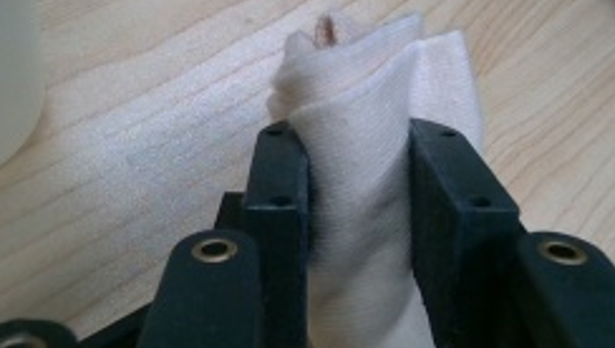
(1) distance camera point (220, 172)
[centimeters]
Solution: 14.5 cm
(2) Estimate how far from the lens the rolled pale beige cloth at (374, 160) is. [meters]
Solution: 0.093 m
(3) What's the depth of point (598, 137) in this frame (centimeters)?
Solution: 18.9 cm
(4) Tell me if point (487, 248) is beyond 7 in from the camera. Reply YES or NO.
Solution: NO
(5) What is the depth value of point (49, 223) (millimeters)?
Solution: 127 mm
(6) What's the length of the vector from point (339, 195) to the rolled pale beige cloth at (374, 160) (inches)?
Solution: 0.3 in
